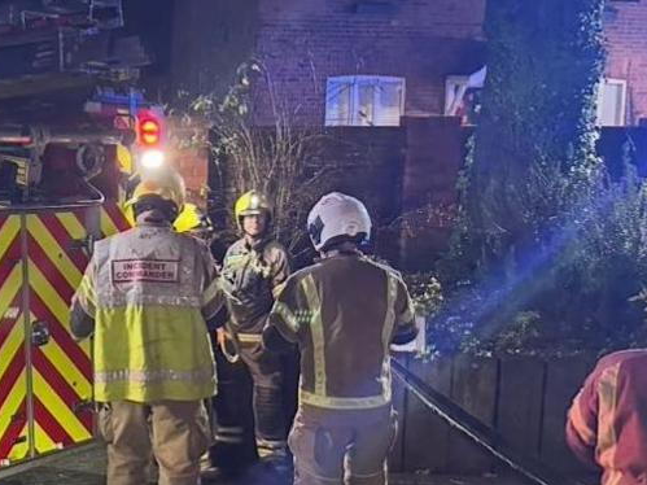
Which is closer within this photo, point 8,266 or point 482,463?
point 8,266

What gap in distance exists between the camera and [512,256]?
24.5 ft

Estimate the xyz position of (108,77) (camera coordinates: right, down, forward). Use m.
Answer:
(-1.22, -0.94, 5.10)

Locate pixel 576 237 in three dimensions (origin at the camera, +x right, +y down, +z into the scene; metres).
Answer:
(1.87, -0.04, 7.27)

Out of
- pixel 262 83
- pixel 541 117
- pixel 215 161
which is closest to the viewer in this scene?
pixel 541 117

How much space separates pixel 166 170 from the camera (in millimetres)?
4640

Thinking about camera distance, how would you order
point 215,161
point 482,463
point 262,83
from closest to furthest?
1. point 482,463
2. point 215,161
3. point 262,83

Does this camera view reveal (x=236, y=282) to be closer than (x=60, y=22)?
No

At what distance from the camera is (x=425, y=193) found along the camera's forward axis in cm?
977

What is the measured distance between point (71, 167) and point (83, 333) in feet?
3.82

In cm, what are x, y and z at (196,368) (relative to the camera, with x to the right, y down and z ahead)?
(-57, 57, 413)

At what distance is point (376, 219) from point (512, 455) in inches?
206

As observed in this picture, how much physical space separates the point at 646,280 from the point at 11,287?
15.1 feet

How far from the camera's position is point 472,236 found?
785 centimetres

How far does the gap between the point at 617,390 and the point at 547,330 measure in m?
4.22

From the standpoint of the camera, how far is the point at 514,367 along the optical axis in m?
6.08

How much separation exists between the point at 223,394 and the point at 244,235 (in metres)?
0.98

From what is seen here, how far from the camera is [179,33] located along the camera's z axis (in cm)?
1569

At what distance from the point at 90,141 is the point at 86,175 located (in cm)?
25

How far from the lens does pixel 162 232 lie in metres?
4.25

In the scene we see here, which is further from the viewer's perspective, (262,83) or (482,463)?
(262,83)

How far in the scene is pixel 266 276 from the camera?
17.9 ft

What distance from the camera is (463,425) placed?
5.10 meters
